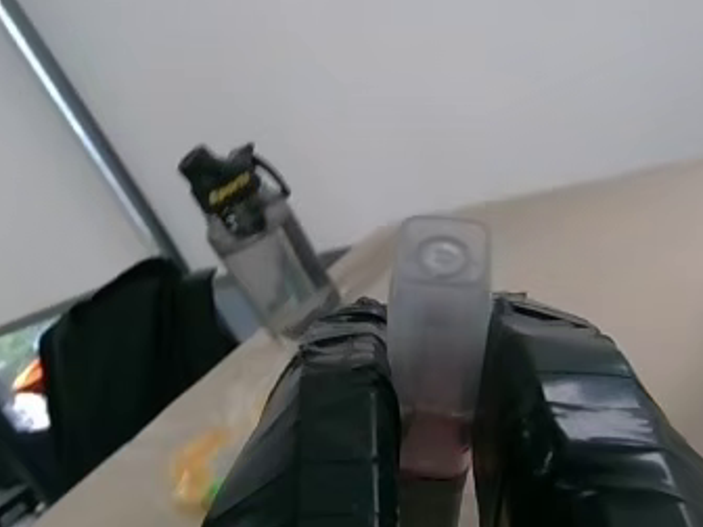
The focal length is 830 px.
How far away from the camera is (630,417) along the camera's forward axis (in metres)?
0.066

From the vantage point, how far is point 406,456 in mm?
87

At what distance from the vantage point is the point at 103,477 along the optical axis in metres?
0.726

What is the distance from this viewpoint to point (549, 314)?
0.299 ft

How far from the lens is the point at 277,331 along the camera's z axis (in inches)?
29.85

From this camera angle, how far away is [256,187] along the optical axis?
2.460ft

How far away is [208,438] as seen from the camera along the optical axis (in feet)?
1.892
